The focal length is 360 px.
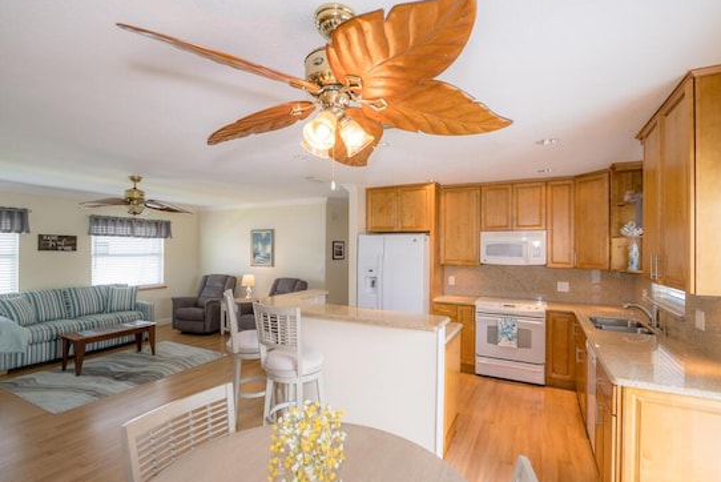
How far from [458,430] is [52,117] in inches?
150

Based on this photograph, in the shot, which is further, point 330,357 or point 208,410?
point 330,357

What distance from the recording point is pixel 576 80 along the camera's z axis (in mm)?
1901

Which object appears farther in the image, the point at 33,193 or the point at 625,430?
the point at 33,193

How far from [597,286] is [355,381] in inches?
128

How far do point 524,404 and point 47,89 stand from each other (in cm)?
445

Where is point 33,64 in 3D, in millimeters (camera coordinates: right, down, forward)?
(-1563, -841, 1672)

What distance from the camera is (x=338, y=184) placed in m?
4.86

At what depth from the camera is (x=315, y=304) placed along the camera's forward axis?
10.7ft

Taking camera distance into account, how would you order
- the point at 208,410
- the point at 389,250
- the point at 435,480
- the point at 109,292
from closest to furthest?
1. the point at 435,480
2. the point at 208,410
3. the point at 389,250
4. the point at 109,292

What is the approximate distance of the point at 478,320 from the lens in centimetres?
424

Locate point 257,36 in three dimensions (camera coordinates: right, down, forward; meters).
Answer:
(-0.42, -0.83, 1.49)

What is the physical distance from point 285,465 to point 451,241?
4.04 metres

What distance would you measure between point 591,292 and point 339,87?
14.2ft

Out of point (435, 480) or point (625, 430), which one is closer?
point (435, 480)

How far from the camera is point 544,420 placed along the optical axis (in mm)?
3260

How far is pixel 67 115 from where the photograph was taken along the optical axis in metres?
2.27

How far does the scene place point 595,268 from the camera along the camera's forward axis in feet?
13.2

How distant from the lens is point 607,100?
2.15 m

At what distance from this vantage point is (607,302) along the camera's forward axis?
428 centimetres

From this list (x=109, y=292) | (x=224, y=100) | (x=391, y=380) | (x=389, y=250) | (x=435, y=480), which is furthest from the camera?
(x=109, y=292)

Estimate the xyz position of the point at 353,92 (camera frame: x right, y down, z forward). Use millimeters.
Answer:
(-26, -470, 1169)

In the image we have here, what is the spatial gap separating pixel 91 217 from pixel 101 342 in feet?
6.86
